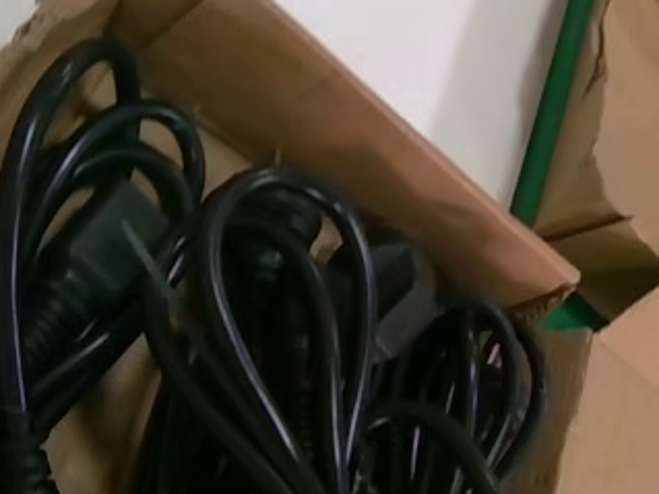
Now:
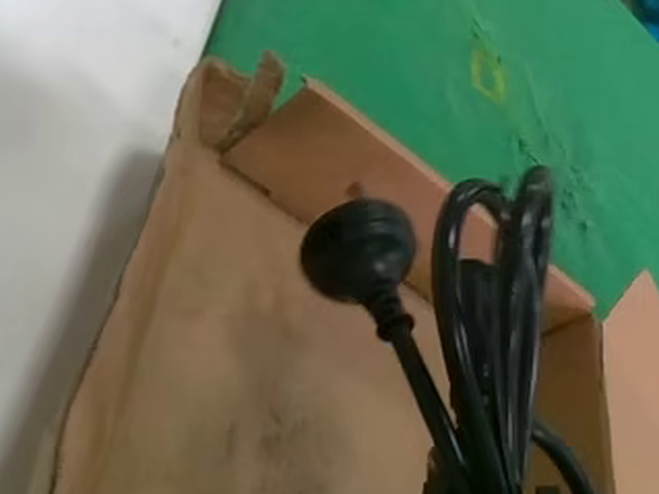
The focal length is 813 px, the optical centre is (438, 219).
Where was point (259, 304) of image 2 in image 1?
[631, 29]
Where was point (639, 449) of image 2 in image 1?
out of view
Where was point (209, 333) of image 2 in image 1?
[611, 34]
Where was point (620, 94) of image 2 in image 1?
out of view
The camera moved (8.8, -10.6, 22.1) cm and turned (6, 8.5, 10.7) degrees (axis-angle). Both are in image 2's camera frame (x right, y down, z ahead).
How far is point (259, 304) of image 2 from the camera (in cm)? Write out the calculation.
Same point in image 1: (631, 29)
Lens distortion: small
Without the rotation = (631, 29) rotated by (-6, -8.5, -10.7) degrees = (476, 100)
Disparity in x = 476 - 259 = 217 px
Pixels from centre = 476 - 438 = 38 px
Depth = (focal length * move right - pixels from centre * move ahead) / disparity = (813 * 8.8 - 38 * 22.1) / 217 = (7154.4 - 839.8) / 217 = 6314.6 / 217 = 29.1 cm
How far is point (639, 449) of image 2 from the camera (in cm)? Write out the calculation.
Same point in image 1: out of view, so can't triangulate
Estimated depth ~ 36.5 cm
